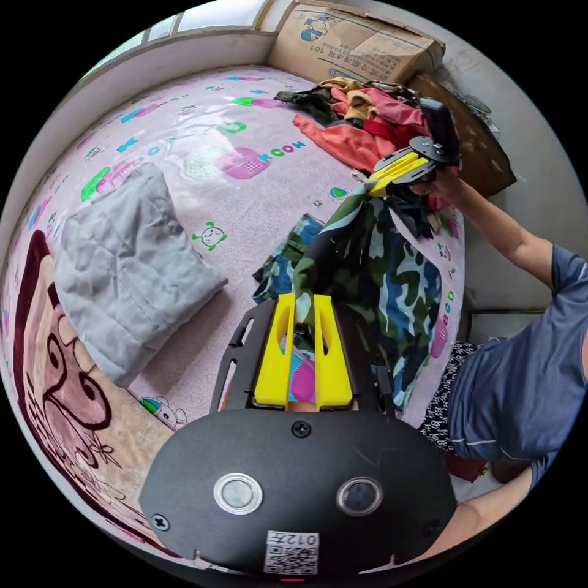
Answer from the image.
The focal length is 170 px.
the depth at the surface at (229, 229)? 34.6cm or so.
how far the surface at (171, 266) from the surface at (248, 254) It comes to 15.9cm.
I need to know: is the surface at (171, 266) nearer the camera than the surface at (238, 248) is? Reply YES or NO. YES
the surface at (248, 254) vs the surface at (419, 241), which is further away I think the surface at (419, 241).
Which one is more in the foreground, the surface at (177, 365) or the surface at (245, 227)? That's the surface at (177, 365).
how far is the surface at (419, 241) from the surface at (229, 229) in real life ~66.7cm
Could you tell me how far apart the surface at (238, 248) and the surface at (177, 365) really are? Straight line: 27.0cm.
